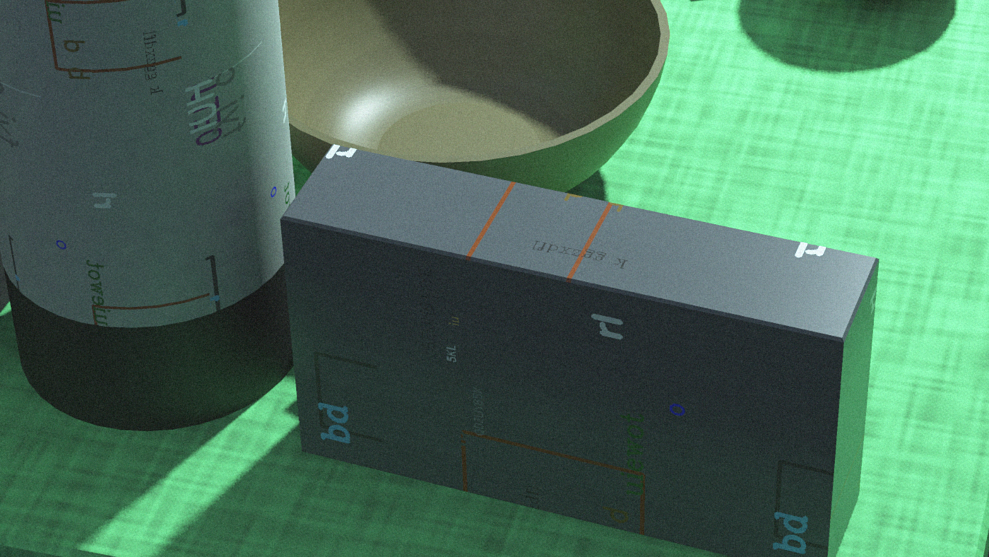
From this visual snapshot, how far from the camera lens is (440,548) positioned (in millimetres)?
750

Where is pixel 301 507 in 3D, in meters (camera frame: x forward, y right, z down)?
(0.764, -0.055, 0.065)

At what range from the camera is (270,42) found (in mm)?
742

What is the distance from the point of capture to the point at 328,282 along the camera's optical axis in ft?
2.411

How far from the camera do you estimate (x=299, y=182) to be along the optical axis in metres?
0.882

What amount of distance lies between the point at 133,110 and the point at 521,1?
0.228m

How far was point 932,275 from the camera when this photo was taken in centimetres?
83.8

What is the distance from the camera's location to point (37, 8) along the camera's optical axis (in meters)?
0.699

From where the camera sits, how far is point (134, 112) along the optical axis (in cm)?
71.8

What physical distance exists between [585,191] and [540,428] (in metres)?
0.153

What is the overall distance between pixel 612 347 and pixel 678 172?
0.181 meters

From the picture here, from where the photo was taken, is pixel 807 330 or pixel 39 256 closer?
pixel 807 330

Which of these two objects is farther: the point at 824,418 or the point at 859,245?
the point at 859,245

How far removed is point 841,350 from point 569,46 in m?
0.250

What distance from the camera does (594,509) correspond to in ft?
2.467

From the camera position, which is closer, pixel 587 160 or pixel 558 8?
pixel 587 160

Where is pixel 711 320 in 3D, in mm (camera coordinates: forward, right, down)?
(693, 56, 11)
